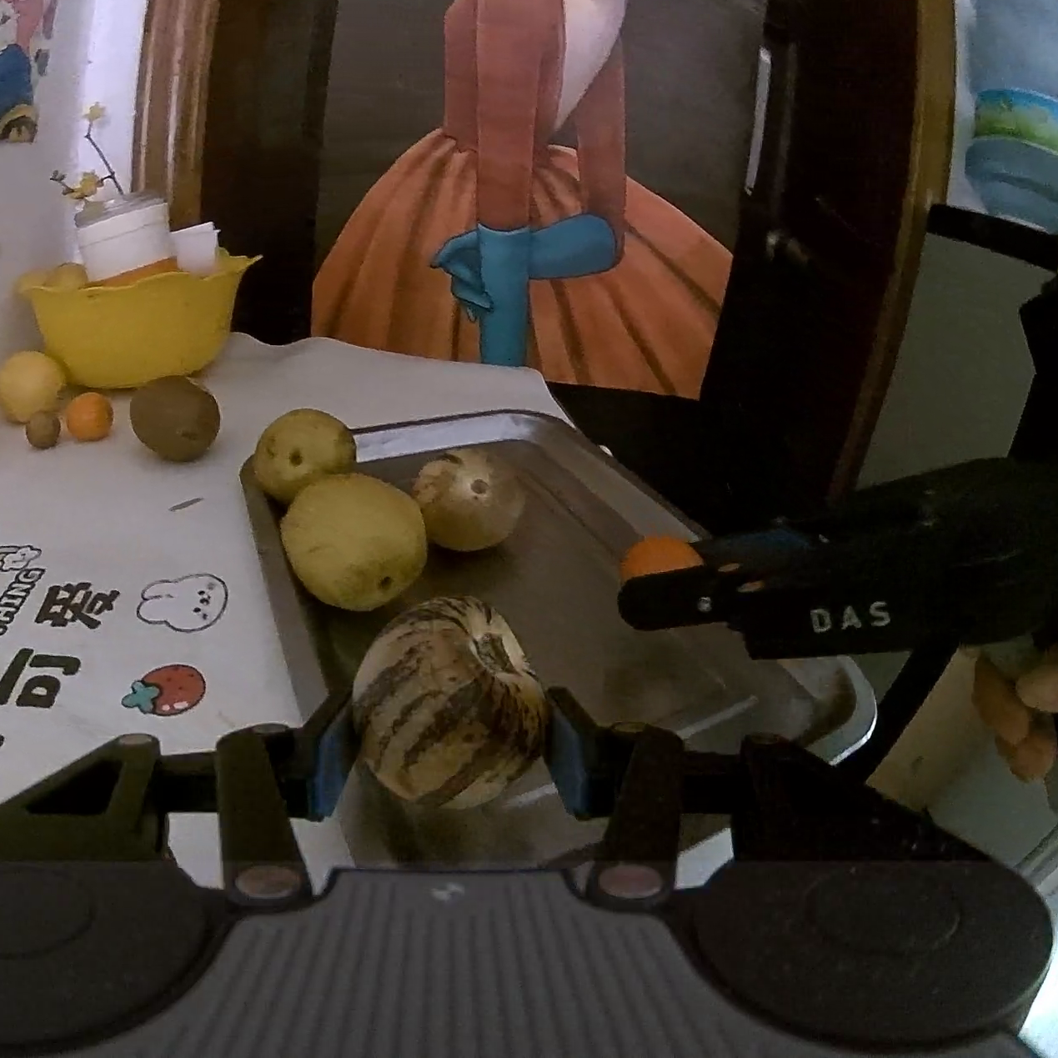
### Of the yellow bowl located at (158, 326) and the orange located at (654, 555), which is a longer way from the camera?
The yellow bowl

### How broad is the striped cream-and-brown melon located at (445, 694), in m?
Around 0.042m

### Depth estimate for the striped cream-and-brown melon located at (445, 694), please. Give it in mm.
Around 123mm

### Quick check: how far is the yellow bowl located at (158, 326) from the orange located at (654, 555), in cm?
Around 39.3cm

